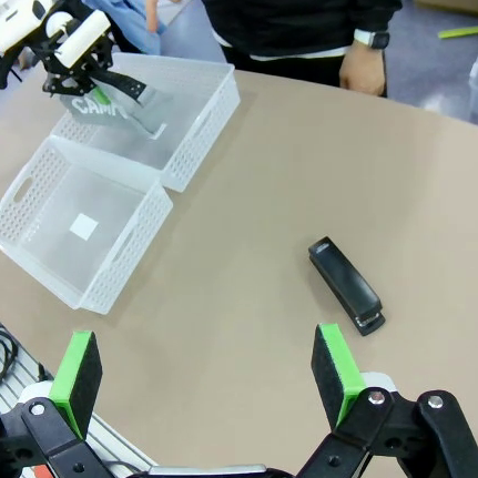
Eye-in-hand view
Input: Width of the black oblong stapler please. In cm, please.
Output: 3.6cm
